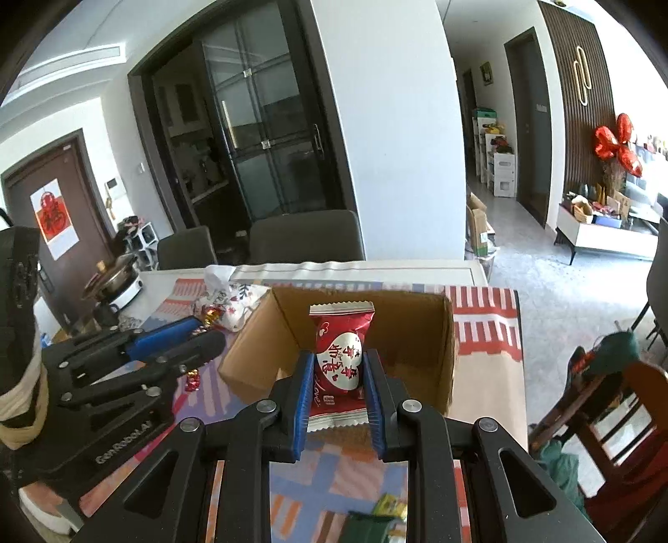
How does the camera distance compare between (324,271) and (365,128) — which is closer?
(324,271)

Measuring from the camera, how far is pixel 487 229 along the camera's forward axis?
1370 millimetres

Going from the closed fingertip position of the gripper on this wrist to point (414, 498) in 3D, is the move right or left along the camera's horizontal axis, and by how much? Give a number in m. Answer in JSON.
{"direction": "right", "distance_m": 0.017}

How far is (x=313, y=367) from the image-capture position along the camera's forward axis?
0.105 m

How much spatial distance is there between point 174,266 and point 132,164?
4.845 ft

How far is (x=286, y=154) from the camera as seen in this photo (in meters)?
1.354

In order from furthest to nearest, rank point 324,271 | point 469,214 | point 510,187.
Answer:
point 510,187
point 469,214
point 324,271

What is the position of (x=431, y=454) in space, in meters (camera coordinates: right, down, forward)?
(0.024, 0.043, 0.053)

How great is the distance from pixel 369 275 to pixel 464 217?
939mm

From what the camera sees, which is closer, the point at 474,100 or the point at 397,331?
the point at 397,331

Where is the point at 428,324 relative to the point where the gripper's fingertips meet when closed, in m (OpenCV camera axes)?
(0.108, 0.008, 0.163)

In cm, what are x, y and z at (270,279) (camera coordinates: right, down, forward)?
(-16.9, -2.1, 63.1)

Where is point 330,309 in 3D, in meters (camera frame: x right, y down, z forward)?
(-0.004, 0.011, 0.129)

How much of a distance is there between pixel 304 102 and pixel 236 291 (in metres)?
1.160

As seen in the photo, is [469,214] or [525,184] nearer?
[469,214]

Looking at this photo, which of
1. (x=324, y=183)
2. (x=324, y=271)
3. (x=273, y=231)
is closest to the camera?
(x=324, y=271)

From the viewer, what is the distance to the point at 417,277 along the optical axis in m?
0.550

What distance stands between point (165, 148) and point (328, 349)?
2281 mm

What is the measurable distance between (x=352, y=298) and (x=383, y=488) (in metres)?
0.239

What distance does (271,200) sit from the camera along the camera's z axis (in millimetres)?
1584

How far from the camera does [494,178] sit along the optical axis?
263.4 centimetres

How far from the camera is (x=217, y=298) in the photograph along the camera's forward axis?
53.2cm

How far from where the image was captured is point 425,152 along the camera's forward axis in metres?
1.072

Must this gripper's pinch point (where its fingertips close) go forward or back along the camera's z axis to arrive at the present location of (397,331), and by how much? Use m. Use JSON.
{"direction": "forward", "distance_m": 0.187}

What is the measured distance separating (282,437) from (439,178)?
132.9cm

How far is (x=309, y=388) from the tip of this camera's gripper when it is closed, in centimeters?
3.8

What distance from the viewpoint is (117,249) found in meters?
1.655
